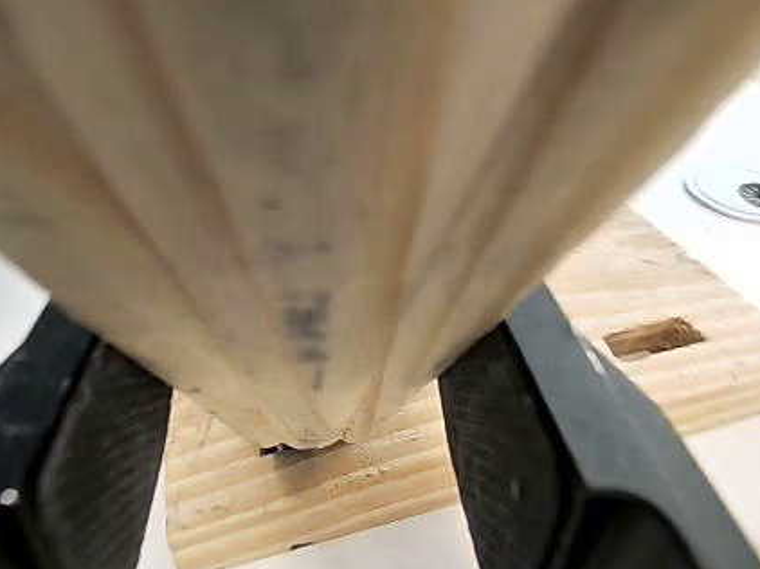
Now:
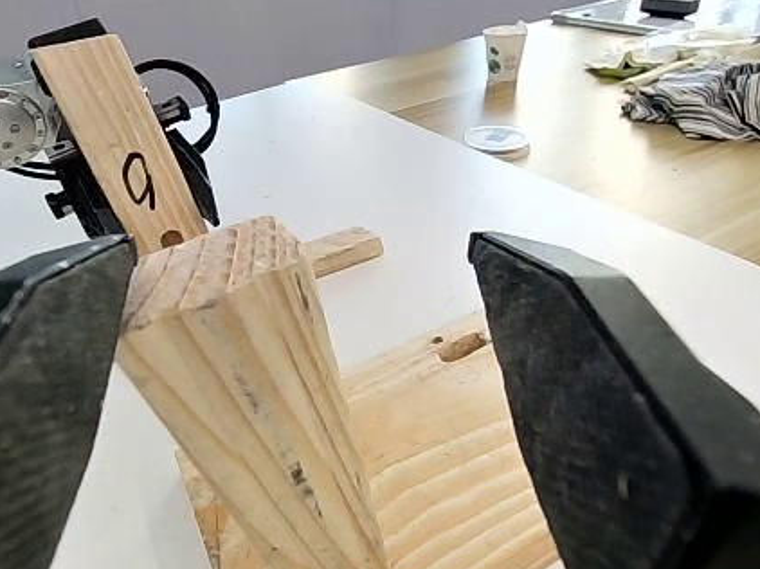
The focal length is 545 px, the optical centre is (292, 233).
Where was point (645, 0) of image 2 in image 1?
out of view
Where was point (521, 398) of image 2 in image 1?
on the gripper
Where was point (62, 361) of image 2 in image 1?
on the gripper
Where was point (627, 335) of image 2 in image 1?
on the gripper
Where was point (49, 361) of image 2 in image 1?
on the gripper
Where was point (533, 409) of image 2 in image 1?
on the gripper
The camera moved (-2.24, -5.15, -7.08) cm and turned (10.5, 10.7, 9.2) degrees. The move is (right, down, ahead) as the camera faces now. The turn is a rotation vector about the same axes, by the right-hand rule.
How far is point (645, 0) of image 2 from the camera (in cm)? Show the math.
Match in image 1: out of view, so can't triangulate
Estimated depth: about 118.2 cm
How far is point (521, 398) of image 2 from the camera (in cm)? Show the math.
Match in image 1: it moves with the camera, so can't triangulate
Estimated depth: about 8.3 cm
